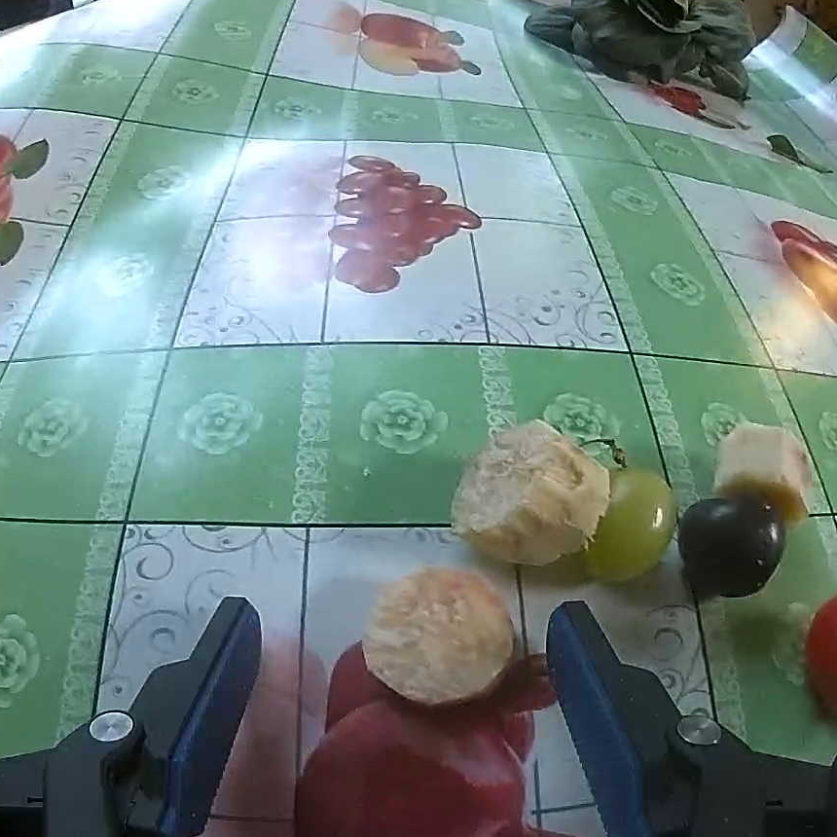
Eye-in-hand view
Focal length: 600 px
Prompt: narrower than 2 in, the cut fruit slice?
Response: Yep.

